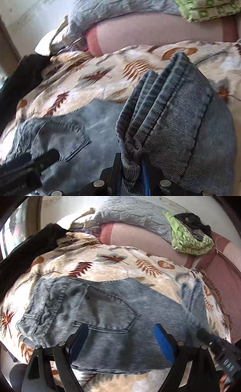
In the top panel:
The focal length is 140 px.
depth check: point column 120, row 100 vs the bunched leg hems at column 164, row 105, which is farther point column 120, row 100
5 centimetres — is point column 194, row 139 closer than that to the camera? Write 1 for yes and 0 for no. 0
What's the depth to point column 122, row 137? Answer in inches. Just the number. 5.0
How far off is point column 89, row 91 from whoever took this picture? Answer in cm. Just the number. 42.5
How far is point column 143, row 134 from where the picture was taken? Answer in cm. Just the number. 12.3
